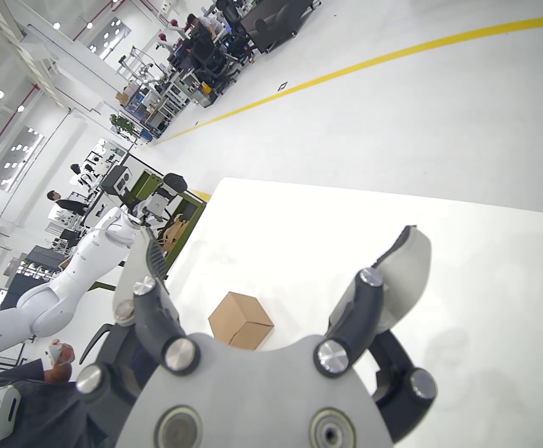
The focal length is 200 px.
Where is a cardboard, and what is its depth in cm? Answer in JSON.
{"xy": [240, 322], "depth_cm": 35.8}
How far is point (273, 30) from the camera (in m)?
2.695
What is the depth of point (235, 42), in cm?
324.2
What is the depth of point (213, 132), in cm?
283.4
